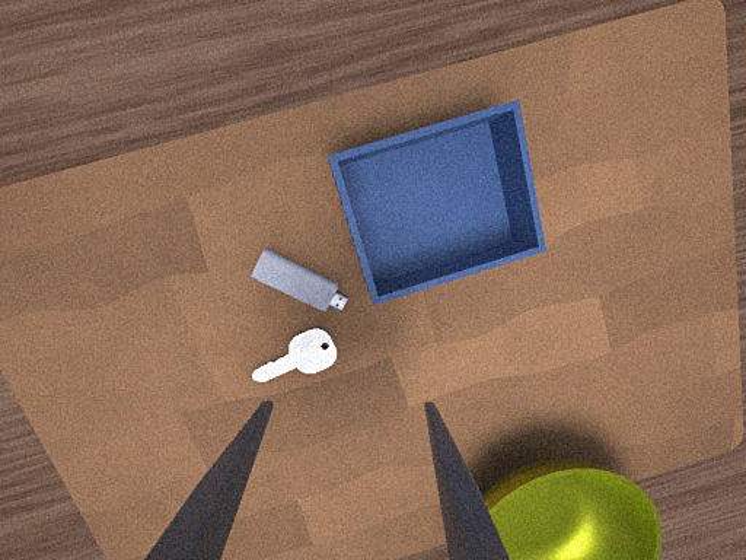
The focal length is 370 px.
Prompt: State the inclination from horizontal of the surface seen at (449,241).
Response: 0°.

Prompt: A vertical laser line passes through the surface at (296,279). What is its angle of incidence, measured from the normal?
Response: 1°.

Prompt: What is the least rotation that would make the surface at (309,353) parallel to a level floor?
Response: 0°.

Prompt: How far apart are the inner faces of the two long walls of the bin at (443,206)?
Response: 0.056 metres.

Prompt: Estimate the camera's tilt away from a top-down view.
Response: 13°.

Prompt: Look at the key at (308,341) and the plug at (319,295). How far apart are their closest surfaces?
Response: 0.009 metres.

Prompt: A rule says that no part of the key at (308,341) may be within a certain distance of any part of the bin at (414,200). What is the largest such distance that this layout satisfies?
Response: 0.028 metres.

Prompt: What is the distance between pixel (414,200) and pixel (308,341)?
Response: 0.084 metres.

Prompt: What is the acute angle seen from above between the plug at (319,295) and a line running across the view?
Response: 28°.

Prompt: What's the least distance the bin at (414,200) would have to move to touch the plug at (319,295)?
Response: 0.010 metres.

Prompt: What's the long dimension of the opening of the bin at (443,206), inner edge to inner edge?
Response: 0.071 metres.

